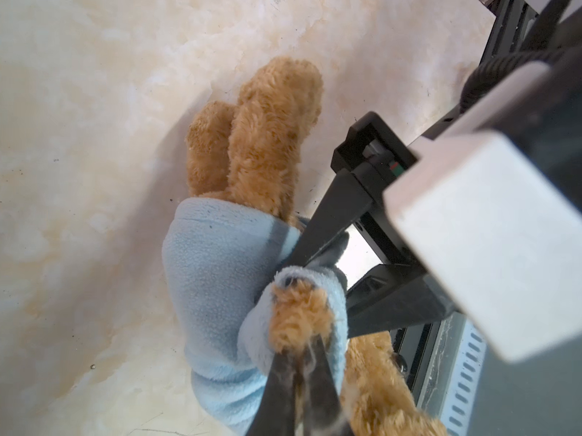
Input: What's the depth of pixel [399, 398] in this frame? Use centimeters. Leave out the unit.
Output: 13.7
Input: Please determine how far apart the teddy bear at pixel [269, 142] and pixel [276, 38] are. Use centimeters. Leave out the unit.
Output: 22.3
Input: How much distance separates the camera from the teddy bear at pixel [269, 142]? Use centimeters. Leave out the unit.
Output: 13.8
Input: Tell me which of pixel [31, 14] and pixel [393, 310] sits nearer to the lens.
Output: pixel [393, 310]
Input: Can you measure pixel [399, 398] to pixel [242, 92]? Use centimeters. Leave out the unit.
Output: 18.9
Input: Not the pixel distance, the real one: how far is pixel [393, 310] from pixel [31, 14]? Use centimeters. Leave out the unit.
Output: 38.3
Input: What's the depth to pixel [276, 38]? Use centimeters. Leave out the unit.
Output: 28.8
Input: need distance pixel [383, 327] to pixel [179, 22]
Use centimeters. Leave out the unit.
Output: 33.3
